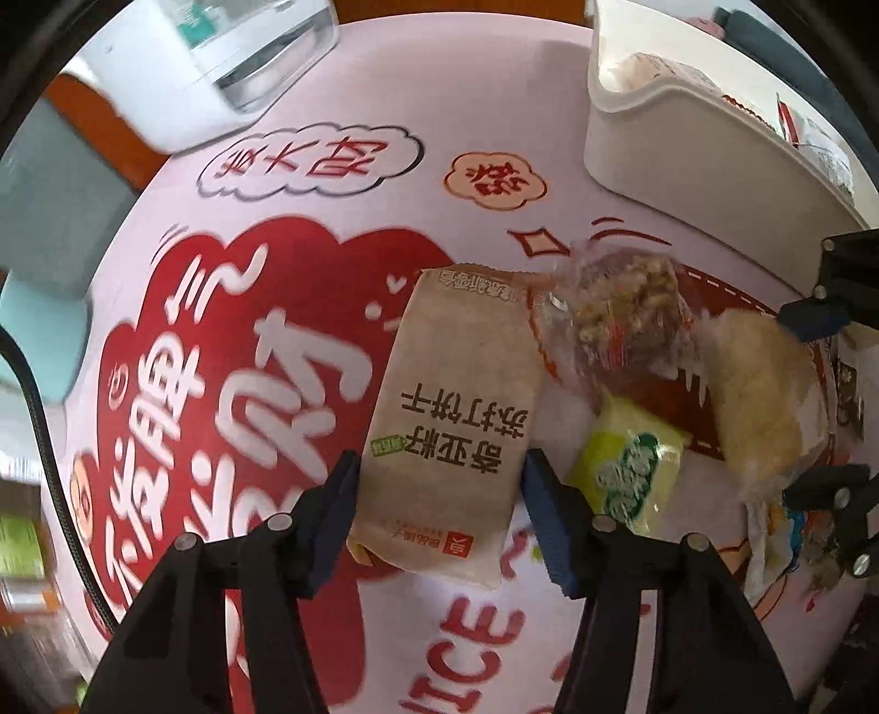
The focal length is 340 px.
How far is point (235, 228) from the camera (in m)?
0.182
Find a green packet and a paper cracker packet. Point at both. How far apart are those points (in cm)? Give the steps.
Green packet: at (627, 467), depth ≈ 10.3 cm
Paper cracker packet: at (446, 442), depth ≈ 11.2 cm
Offset across the image ≈ 6.5 cm
Depth offset = 11.2 − 10.3 = 0.9 cm
Distance = √(offset across the image² + depth offset²) = √(6.5² + 0.9²) = 6.6 cm
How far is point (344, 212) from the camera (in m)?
0.170
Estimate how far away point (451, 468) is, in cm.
11.0
